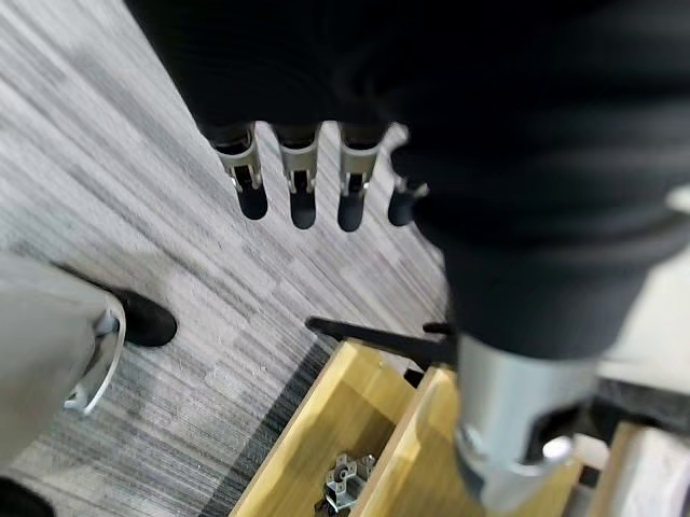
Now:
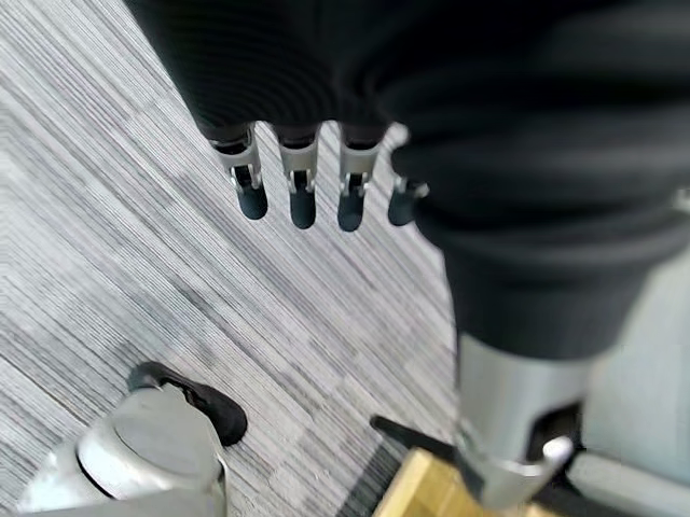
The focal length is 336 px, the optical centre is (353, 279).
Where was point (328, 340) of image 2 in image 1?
[260, 246]
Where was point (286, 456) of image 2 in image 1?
[221, 356]
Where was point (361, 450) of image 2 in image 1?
[297, 349]
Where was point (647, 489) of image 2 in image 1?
hidden
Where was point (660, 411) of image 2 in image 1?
hidden
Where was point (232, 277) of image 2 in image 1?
[145, 174]
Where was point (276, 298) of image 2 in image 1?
[199, 200]
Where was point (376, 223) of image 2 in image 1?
hidden
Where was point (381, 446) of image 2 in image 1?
[316, 344]
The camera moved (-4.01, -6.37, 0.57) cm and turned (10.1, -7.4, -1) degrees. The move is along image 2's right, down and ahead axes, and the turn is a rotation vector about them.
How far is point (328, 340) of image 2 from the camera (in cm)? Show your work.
In image 1: (260, 246)
Lens distortion: small
Without the rotation = (260, 246) rotated by (-10.1, 7.4, 1) degrees = (306, 304)
Disparity in y = 304 − 340 = -36 px
Pixels from centre = 304 − 279 = 25 px
Depth = (focal length × move down − pixels from centre × move ahead) ÷ disparity = (336 × (-6.37) − 25 × 0.57) ÷ (-36) = (-2140.32 − 14.25) ÷ (-36) = -2154.57 ÷ (-36) = 59.8 cm
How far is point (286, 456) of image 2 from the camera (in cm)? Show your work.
In image 1: (221, 356)
Lens distortion: small
Without the rotation = (221, 356) rotated by (-10.1, 7.4, 1) degrees = (261, 415)
Disparity in y = 415 − 456 = -41 px
Pixels from centre = 415 − 279 = 136 px
Depth = (focal length × move down − pixels from centre × move ahead) ÷ disparity = (336 × (-6.37) − 136 × 0.57) ÷ (-41) = (-2140.32 − 77.52) ÷ (-41) = -2217.84 ÷ (-41) = 54.1 cm
